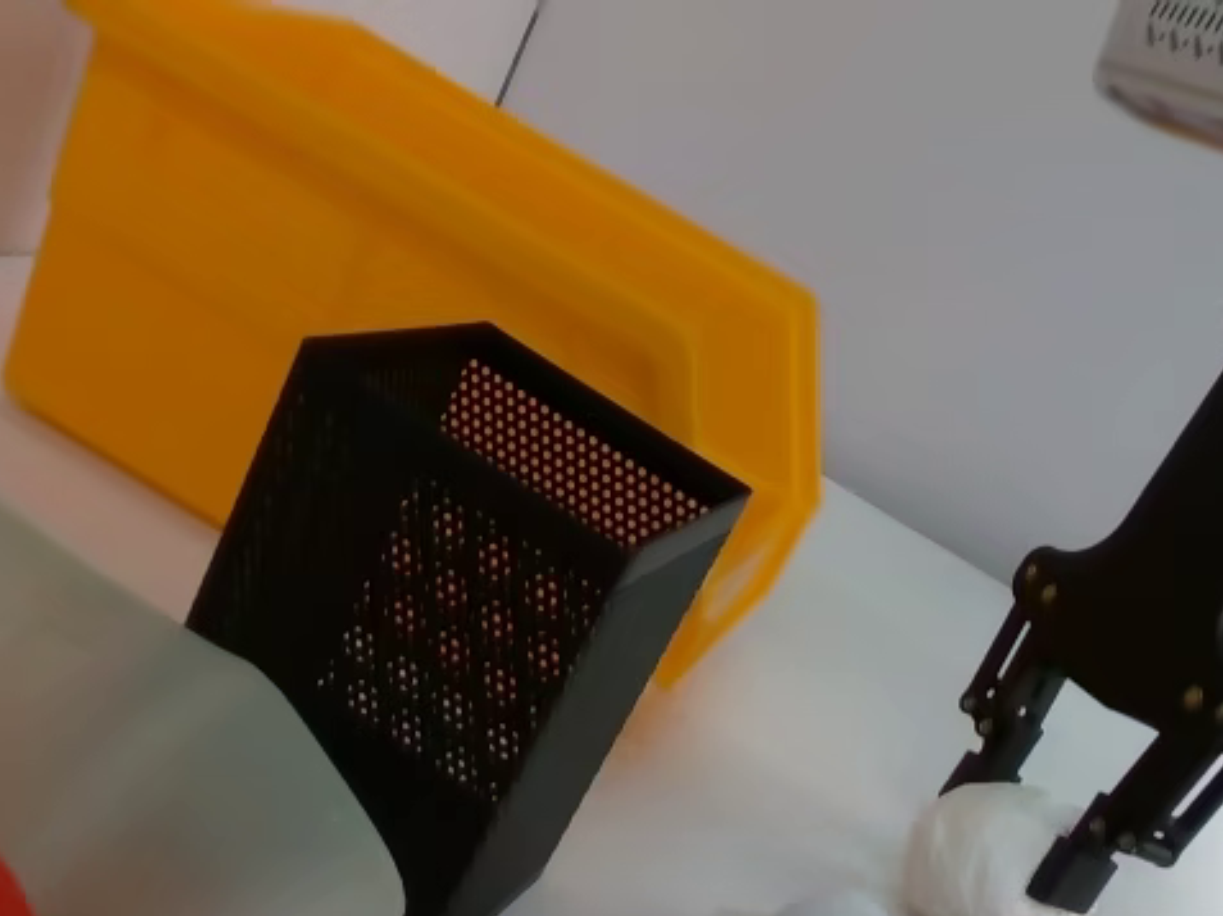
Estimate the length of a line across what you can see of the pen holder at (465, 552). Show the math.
Physical span ≈ 9.3 cm
Edge pixels: (222, 544), (603, 756)
Apparent span = sqrt((603 - 222)^2 + (756 - 544)^2) = 436 px
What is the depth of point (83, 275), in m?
0.424
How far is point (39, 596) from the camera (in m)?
0.285
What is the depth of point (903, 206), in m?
0.801
